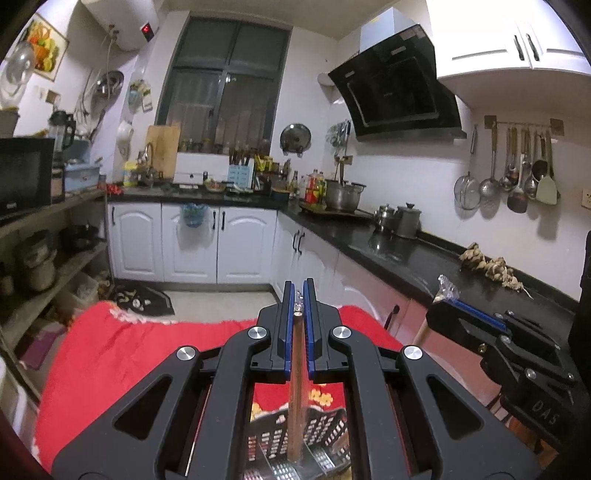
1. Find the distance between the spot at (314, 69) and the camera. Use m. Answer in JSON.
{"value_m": 1.930}
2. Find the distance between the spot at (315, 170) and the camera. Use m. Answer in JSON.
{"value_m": 1.828}
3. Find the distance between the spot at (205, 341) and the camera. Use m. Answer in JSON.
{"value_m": 0.440}
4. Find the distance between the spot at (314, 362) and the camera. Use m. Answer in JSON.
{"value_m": 0.064}
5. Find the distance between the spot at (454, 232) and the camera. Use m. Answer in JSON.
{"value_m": 0.920}
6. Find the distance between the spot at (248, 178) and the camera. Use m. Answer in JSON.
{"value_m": 2.014}
